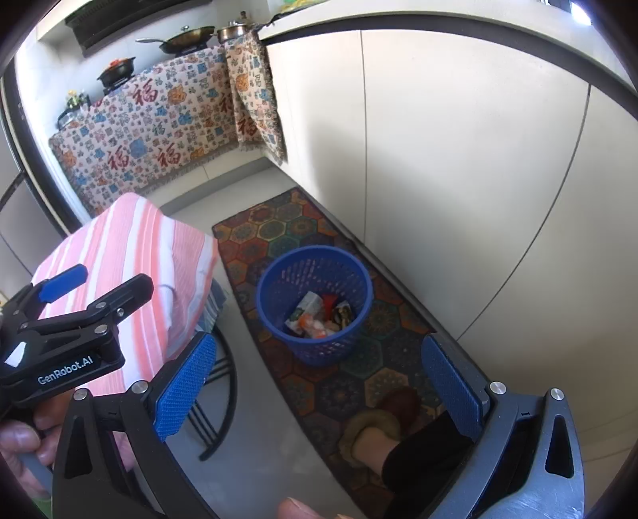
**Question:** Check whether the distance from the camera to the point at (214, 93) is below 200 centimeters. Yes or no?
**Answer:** Yes.

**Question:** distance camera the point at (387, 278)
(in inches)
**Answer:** 31.9 inches.

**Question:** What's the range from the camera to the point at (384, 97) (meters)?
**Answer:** 0.383 meters.

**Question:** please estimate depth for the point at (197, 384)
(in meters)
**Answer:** 0.084 meters.

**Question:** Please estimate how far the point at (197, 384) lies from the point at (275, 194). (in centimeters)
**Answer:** 119.9 centimeters.

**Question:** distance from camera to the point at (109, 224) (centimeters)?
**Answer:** 44.3 centimeters.

